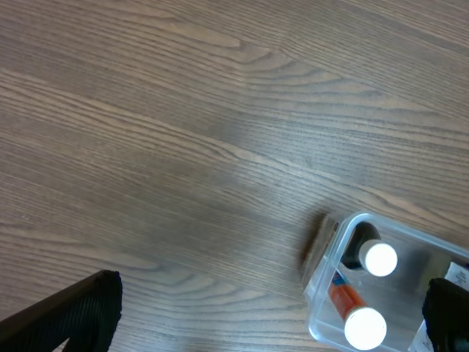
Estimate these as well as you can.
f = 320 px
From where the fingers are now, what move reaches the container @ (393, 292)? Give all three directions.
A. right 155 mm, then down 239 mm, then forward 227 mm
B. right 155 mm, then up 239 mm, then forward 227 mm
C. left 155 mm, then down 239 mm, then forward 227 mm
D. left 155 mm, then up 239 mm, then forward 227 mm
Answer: A
